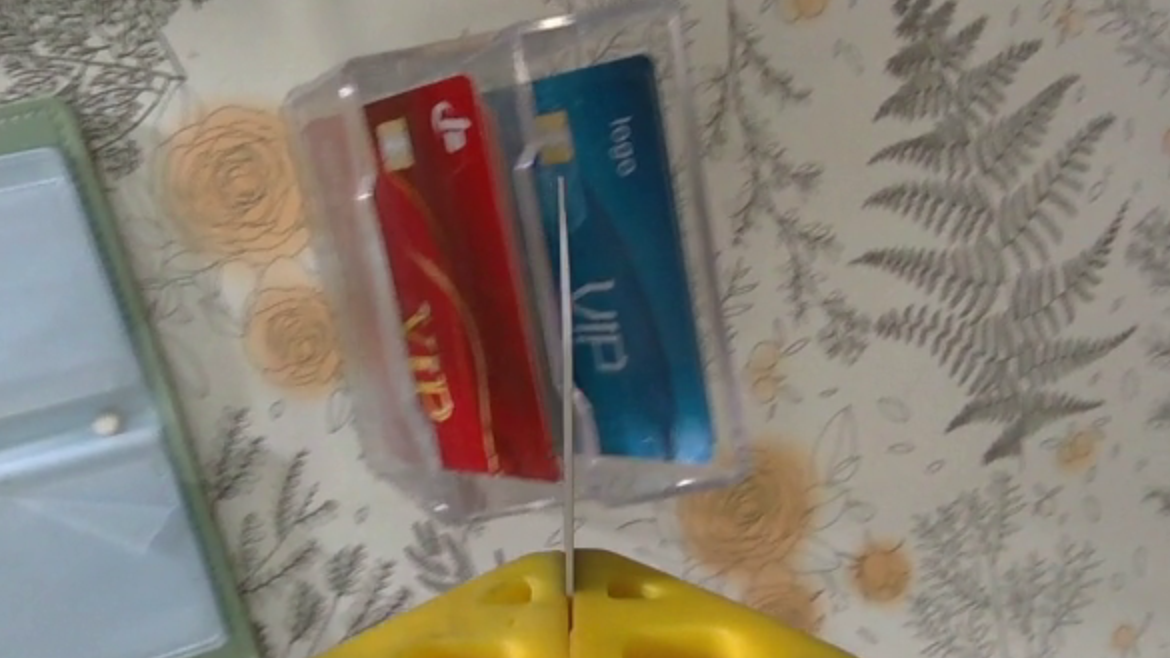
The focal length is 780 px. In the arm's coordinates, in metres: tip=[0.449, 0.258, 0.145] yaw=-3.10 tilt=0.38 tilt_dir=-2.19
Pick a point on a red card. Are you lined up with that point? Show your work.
Red card: at (457, 293)
Spot straight below the gripper: (466, 394)
Error right in the picture ~ -0.002 m
Error up in the picture ~ 0.024 m
Picture right, in the arm's axes = (cos(yaw), sin(yaw)) = (cos(-3.10), sin(-3.10)) = (-0.999, -0.042)
Picture up, in the arm's axes = (-sin(yaw), cos(yaw)) = (0.042, -0.999)
Move = error right * picture right + error up * picture up = -0.002 * (-0.999, -0.042) + 0.024 * (0.042, -0.999) = (0.003, -0.024) m
Goal = tip + move = (0.449, 0.258) + (0.003, -0.024) = (0.452, 0.234) m
Distance to move = sqrt(0.003**2 + (-0.024)**2) = 0.024 m
Lined up (within 0.02 m)? 0.024 >= 0.02, so no
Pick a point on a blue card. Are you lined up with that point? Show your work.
Blue card: at (621, 283)
Spot straight below the gripper: (466, 394)
Error right in the picture ~ 0.033 m
Error up in the picture ~ 0.026 m
Picture right, in the arm's axes = (cos(yaw), sin(yaw)) = (cos(-3.10), sin(-3.10)) = (-0.999, -0.042)
Picture up, in the arm's axes = (-sin(yaw), cos(yaw)) = (0.042, -0.999)
Move = error right * picture right + error up * picture up = 0.033 * (-0.999, -0.042) + 0.026 * (0.042, -0.999) = (-0.032, -0.027) m
Goal = tip + move = (0.449, 0.258) + (-0.032, -0.027) = (0.417, 0.231) m
Distance to move = sqrt((-0.032)**2 + (-0.027)**2) = 0.042 m
Lined up (within 0.02 m)? 0.042 >= 0.02, so no
